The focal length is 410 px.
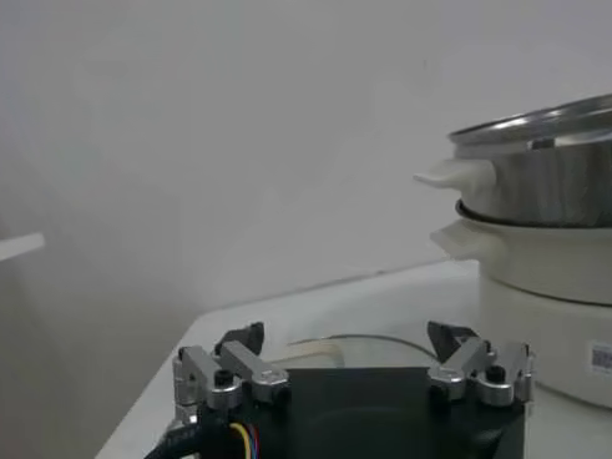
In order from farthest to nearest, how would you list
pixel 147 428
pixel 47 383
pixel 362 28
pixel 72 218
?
1. pixel 47 383
2. pixel 72 218
3. pixel 362 28
4. pixel 147 428

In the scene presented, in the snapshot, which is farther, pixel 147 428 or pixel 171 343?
pixel 171 343

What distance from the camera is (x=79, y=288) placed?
0.743 metres

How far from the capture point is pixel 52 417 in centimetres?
80.3

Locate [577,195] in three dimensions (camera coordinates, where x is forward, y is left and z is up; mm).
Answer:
(256, -175, 22)

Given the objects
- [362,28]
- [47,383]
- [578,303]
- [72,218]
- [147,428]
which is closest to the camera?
[578,303]

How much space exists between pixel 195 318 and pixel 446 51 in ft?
2.026

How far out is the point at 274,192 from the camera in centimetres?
69.3

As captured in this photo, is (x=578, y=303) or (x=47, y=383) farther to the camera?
(x=47, y=383)

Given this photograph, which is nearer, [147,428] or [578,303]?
[578,303]

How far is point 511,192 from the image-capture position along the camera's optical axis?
29.0 cm

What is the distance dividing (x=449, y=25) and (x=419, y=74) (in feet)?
0.273

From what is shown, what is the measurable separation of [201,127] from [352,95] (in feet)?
0.816

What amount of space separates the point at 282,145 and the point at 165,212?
23.0 centimetres

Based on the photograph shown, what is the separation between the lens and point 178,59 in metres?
0.654

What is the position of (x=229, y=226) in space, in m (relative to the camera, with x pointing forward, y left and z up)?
(0.709, 0.129, 0.005)

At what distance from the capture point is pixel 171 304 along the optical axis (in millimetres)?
743

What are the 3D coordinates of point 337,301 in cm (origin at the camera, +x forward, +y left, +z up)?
(63.6, -4.9, -11.1)

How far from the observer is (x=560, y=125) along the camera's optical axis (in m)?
0.257

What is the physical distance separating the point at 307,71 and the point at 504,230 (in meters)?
0.454

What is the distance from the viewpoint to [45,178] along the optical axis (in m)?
0.702

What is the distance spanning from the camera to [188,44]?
0.649 metres

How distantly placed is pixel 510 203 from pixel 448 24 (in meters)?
0.454
